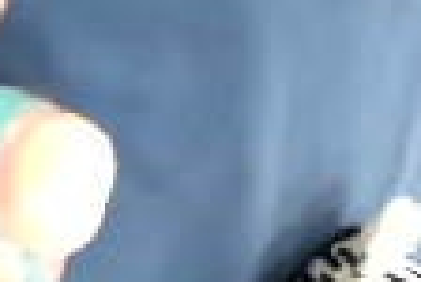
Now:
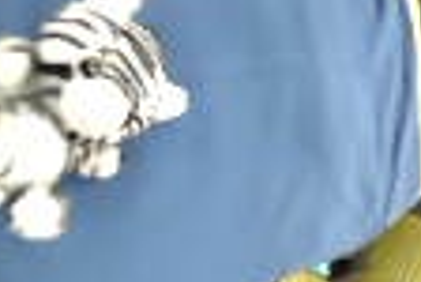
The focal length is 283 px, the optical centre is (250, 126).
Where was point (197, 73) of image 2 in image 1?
hidden
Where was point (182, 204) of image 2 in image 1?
out of view
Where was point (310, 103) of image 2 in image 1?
out of view
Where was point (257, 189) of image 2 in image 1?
out of view
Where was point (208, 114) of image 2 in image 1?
hidden
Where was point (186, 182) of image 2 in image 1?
out of view
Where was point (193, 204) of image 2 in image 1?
out of view
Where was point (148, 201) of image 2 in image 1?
out of view
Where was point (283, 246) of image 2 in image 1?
out of view
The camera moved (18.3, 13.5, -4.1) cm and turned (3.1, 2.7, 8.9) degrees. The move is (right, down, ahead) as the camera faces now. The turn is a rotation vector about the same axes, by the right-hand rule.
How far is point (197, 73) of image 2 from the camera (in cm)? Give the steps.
Match in image 1: hidden, so can't triangulate
Estimated depth ~ 25.8 cm
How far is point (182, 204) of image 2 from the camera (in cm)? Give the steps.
Match in image 1: out of view, so can't triangulate
Estimated depth ~ 25.5 cm
